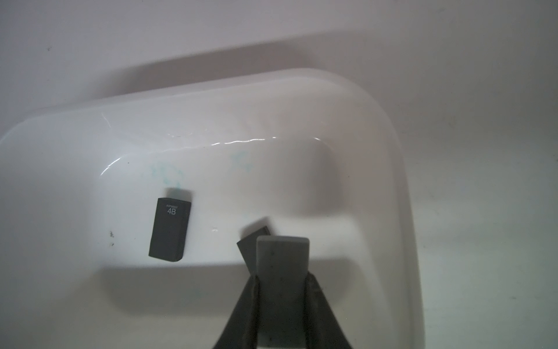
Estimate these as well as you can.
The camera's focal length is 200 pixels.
Input: the black eraser at [173, 210] how wide
Tell me briefly.
Output: The estimated width of the black eraser at [173, 210] is 0.026 metres.
Input: How far from the camera would you say the black eraser at [173, 210] is? Tell me briefly.
Output: Relative to the camera, the black eraser at [173, 210] sits at a depth of 0.157 metres.
